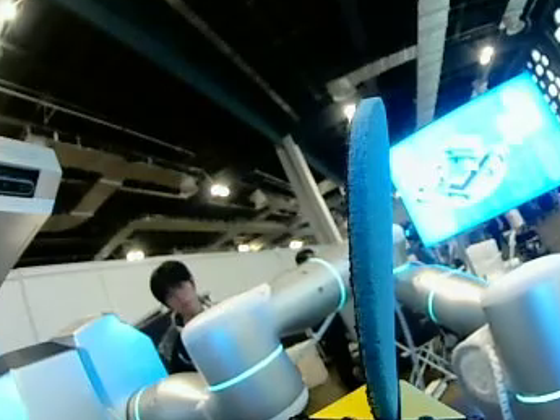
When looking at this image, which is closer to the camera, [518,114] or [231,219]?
[518,114]

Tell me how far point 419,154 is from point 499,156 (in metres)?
0.46

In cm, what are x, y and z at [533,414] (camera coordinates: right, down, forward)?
(20.2, 17.3, 18.9)

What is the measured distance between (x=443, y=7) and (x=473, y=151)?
14.509 feet

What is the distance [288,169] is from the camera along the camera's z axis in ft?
21.19

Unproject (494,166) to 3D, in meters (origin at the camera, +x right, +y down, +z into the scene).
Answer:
(1.098, -0.265, 1.535)

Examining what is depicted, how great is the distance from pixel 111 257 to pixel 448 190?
18.799 ft

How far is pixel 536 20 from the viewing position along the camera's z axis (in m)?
5.02

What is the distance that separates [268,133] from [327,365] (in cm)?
395.3

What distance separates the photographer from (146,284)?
3978 mm

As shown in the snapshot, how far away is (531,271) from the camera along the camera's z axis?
216mm

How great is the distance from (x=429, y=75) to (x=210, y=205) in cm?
498.0

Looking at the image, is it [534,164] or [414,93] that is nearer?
[534,164]

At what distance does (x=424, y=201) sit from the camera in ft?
6.01

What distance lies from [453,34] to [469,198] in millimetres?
5360

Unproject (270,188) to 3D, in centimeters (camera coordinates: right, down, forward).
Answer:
(-21.6, -44.6, 730.5)

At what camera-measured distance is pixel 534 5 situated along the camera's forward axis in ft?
15.41

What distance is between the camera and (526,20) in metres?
4.92

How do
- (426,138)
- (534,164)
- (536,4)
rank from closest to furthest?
1. (534,164)
2. (426,138)
3. (536,4)

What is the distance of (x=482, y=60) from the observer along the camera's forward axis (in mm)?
5704

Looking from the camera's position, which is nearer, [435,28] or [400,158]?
[400,158]

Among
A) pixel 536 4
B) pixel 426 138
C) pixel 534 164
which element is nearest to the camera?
pixel 534 164

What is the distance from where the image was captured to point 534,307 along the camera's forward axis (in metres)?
0.20
